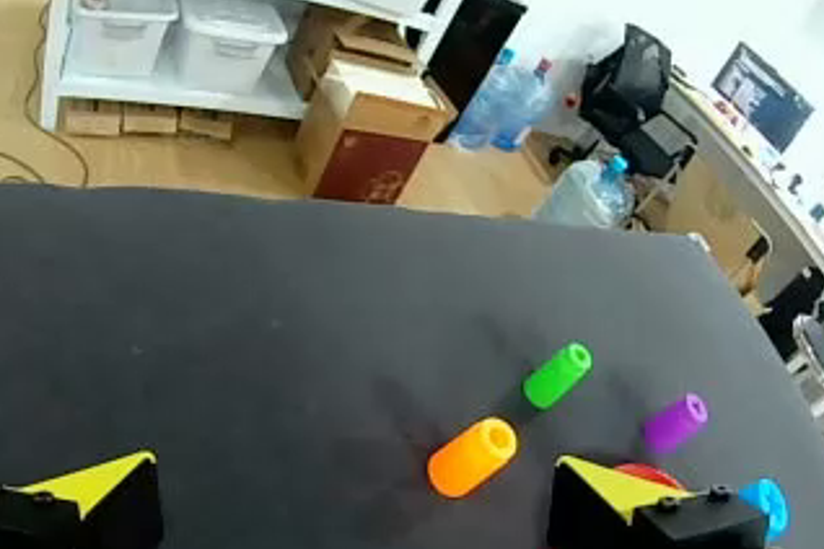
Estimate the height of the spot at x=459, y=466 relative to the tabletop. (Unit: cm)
Its height is 2.1 cm.
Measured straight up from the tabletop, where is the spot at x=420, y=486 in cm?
It's 0.0 cm up.
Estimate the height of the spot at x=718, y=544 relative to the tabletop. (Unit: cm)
It's 22.4 cm up.
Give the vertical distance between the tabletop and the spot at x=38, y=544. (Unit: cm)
Its height is 18.7 cm.
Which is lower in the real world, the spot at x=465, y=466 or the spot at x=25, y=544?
It's the spot at x=465, y=466.
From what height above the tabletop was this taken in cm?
It's 27.1 cm up.
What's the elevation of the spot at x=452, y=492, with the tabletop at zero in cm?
Its height is 0.0 cm.
